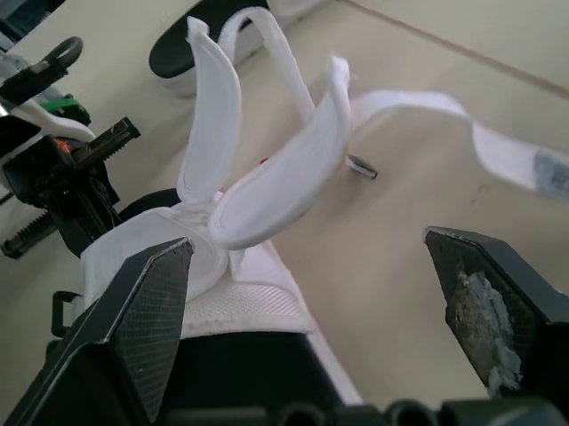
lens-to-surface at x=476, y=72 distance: 0.19 m
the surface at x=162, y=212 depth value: 0.18 m
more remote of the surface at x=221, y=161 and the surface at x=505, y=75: the surface at x=505, y=75
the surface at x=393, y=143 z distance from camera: 0.19 m
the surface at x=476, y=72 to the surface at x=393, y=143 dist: 0.06 m
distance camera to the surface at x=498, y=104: 0.18 m
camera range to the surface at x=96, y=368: 0.06 m
